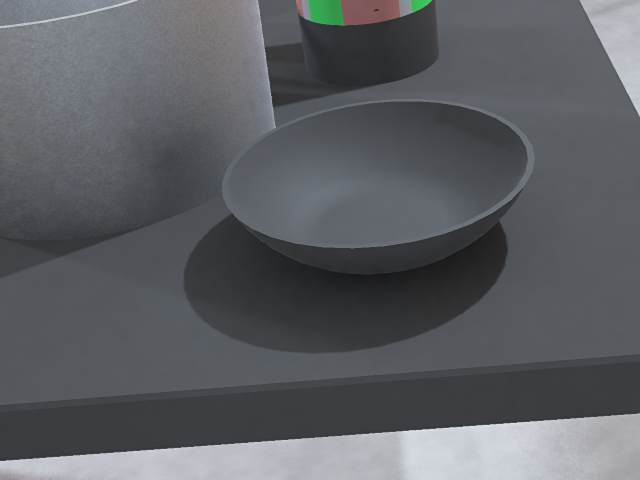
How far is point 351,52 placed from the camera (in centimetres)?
65.5

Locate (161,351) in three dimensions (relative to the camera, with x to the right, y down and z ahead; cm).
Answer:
(-6.7, 4.7, 45.3)

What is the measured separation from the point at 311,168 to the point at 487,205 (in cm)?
9.6

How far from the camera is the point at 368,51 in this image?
65.3 centimetres

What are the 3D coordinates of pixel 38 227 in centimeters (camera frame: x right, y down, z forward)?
(-14.3, -0.6, 54.5)

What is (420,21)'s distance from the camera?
2.156 feet

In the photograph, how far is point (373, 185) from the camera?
0.543 metres

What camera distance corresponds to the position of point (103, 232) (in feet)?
1.787

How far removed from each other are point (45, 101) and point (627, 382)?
0.291 metres

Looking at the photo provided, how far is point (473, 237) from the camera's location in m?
0.453

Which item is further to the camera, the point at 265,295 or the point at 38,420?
the point at 265,295

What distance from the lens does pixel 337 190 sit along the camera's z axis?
0.541 m

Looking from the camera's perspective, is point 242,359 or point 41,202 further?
point 41,202

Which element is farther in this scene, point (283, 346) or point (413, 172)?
point (413, 172)

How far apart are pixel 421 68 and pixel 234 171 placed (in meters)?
0.207

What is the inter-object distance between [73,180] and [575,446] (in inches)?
36.89

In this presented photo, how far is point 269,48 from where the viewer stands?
742 mm
